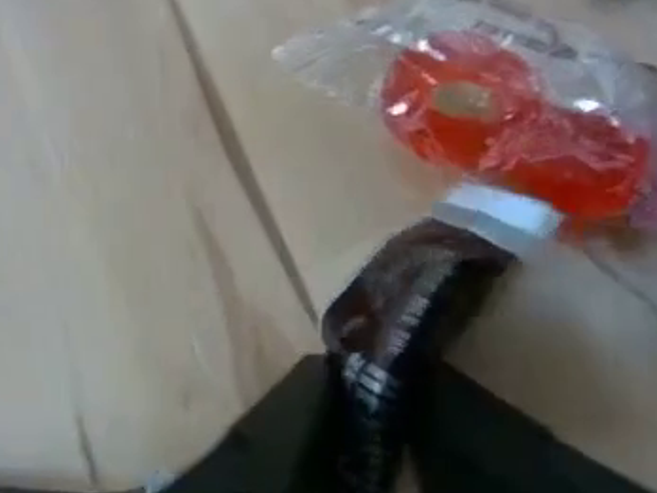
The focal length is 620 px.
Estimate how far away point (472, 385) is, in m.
0.09
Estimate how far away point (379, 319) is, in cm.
8.9
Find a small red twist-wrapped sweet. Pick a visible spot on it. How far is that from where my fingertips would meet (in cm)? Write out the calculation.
Where the fingertips would meet: at (372, 383), depth ≈ 11.0 cm
Small red twist-wrapped sweet: at (468, 110), depth ≈ 10.0 cm
Forward = object depth - fingertip depth = 10.0 - 11.0 = -1.0 cm
Right of the fingertips ≈ 1.5 cm
Down from the fingertips ≈ -4.6 cm
Total distance = √(forward² + right² + down²) = √((-1.0)² + 1.5² + (-4.6)²) = 4.9 cm
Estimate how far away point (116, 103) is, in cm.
13.2
